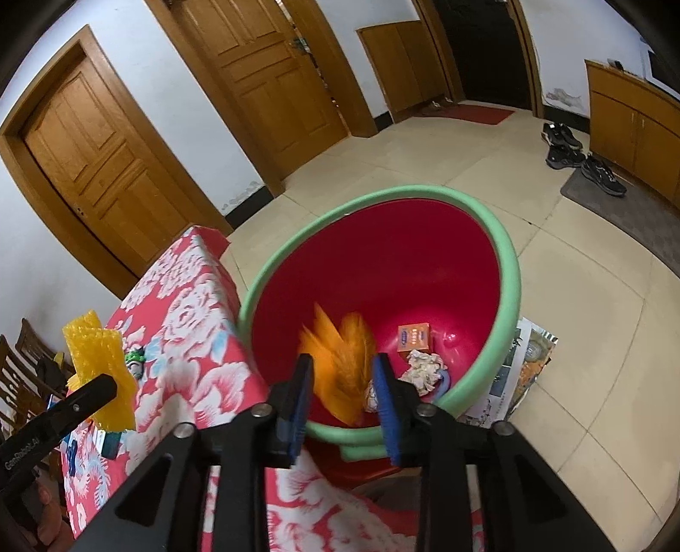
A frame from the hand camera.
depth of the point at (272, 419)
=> 0.2 ft
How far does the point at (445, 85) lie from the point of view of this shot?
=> 6.1 ft
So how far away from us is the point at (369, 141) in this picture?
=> 6.0 ft
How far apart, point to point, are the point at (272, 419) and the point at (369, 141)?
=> 6.8 ft
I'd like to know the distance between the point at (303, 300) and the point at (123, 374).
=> 0.7 ft
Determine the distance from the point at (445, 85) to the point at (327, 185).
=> 5.4 ft
